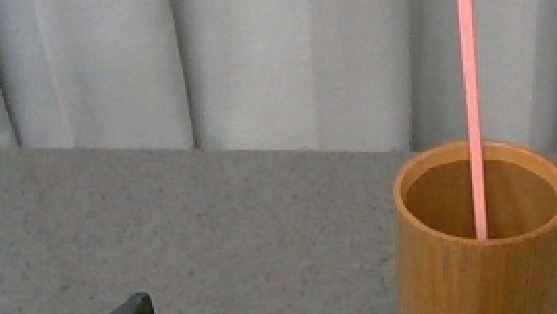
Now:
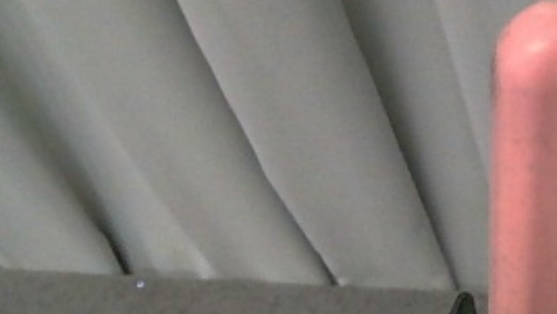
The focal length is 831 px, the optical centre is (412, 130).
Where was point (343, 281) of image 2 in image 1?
out of view
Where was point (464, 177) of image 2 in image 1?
[28, 47]
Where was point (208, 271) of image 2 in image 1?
out of view
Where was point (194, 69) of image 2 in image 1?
out of view
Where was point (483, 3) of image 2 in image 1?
out of view
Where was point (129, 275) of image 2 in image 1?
out of view
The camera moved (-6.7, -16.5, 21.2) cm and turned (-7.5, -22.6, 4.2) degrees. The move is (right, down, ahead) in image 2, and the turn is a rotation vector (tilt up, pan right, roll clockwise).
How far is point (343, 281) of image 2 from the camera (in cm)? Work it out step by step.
Same point in image 1: out of view, so can't triangulate
Depth ≈ 54.0 cm
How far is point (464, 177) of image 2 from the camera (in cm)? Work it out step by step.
Same point in image 1: (28, 47)
Lens distortion: small
Without the rotation = (28, 47) rotated by (7.5, 22.6, -4.2) degrees = (368, -38)
Parallax in y = -38 - 177 = -215 px
Pixels from centre = -38 - 130 = -168 px
Depth = (focal length · move down - pixels from centre · move ahead) / parallax = (831 · (-16.5) - (-168) · 21.2) / (-215) = (-13711.5 - (-3561.6)) / (-215) = -10149.9 / (-215) = 47.2 cm
